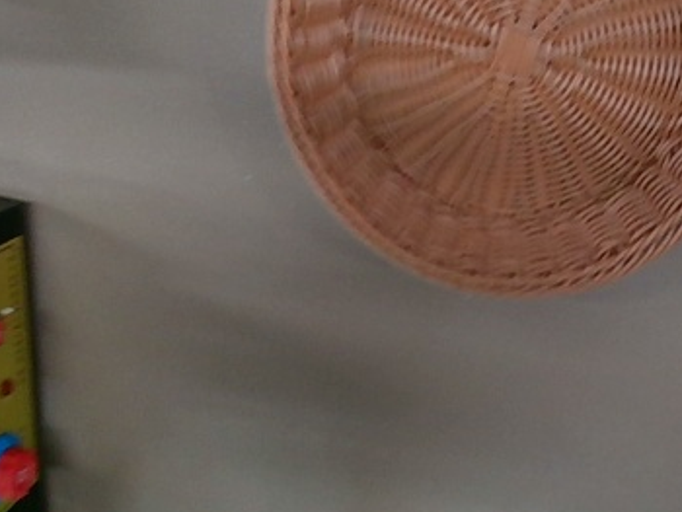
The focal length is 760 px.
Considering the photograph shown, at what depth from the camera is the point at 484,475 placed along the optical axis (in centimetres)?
59.3

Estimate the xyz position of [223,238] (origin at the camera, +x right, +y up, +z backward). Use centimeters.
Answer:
(-8.6, 1.2, -57.7)

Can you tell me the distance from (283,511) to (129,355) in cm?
18.6

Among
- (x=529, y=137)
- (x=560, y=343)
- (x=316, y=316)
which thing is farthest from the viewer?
(x=316, y=316)

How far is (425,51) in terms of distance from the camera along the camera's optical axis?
1.598 feet

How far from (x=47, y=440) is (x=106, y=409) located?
0.240ft

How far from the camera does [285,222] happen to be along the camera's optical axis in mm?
560

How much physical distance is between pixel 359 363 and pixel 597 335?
0.181 meters

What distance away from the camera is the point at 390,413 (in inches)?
23.41

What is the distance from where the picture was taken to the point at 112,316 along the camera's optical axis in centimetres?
62.7

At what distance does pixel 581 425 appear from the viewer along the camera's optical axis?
555 millimetres

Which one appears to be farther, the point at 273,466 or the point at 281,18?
the point at 273,466

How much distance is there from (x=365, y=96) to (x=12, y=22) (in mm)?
253

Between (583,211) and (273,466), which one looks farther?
(273,466)

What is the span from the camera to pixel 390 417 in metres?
0.596

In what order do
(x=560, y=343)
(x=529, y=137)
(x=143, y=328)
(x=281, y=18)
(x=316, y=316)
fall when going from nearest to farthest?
(x=281, y=18) → (x=529, y=137) → (x=560, y=343) → (x=316, y=316) → (x=143, y=328)

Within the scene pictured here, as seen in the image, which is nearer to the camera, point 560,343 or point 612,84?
point 612,84

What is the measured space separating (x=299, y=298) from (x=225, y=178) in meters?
0.103

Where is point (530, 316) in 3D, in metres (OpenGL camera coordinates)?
(0.138, -0.044, -0.536)

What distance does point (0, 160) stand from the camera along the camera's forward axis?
1.973ft

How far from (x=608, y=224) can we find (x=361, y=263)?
0.179m

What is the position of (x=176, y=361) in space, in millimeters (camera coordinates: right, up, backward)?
(-131, -86, -627)

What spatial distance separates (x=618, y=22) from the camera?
17.75 inches
